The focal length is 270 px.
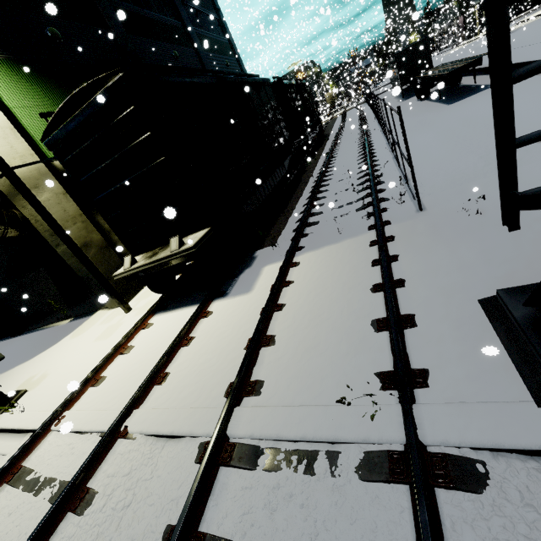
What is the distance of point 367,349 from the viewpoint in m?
3.38

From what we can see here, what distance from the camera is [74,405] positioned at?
541 centimetres

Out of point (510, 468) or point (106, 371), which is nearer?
point (510, 468)

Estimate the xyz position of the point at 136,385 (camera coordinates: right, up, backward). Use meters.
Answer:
(-2.49, -2.13, -5.03)

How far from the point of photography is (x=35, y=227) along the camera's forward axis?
332 inches

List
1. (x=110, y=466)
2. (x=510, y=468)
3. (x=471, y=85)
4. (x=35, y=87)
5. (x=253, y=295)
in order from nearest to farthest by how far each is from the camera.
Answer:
(x=510, y=468), (x=110, y=466), (x=253, y=295), (x=35, y=87), (x=471, y=85)

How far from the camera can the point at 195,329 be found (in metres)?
5.80

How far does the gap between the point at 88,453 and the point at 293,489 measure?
349cm

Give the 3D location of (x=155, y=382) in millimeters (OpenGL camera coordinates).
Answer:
(-2010, -1965, -4746)

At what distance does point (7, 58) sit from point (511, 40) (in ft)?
127

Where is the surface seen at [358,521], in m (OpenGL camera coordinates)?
(0.70, -1.99, -2.14)

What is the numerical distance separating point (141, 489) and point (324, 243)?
5.45 m

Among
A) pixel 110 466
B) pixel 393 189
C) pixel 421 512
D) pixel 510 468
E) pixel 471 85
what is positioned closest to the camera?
pixel 421 512

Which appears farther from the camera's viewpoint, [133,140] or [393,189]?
[393,189]

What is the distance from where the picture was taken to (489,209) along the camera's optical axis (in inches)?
186

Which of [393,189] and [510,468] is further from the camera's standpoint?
[393,189]

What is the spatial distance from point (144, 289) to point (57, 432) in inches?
219

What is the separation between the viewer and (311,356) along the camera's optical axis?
12.1 ft

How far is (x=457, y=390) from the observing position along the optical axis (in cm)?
254

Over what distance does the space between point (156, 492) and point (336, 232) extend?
584 cm

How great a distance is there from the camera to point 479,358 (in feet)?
8.87

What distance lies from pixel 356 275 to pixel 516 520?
134 inches

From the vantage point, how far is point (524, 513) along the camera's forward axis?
5.98ft
